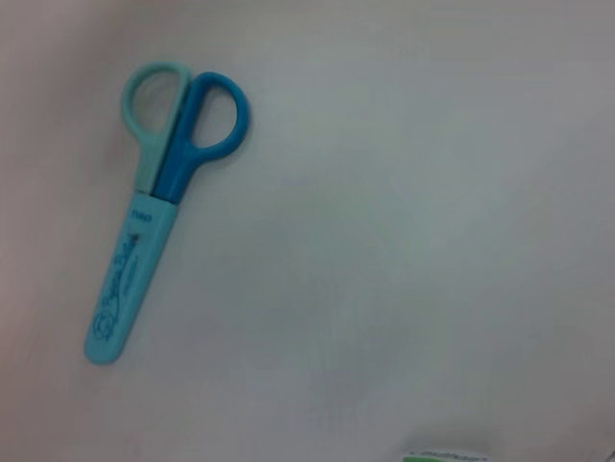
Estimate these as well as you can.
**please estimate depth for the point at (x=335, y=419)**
I'd estimate 21.3 centimeters.

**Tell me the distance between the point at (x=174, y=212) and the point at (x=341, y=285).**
Straight line: 7.2 centimeters.

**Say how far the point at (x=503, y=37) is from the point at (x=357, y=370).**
It's about 13.3 centimeters.

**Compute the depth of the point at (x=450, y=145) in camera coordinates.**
The point at (x=450, y=145) sits about 21.6 centimeters away.

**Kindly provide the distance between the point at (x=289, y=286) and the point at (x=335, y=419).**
Approximately 5.1 centimeters.

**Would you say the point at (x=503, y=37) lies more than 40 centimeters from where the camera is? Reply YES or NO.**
NO

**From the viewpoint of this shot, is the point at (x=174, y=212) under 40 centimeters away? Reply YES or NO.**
YES

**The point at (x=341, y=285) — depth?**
Looks like 21.9 centimeters.

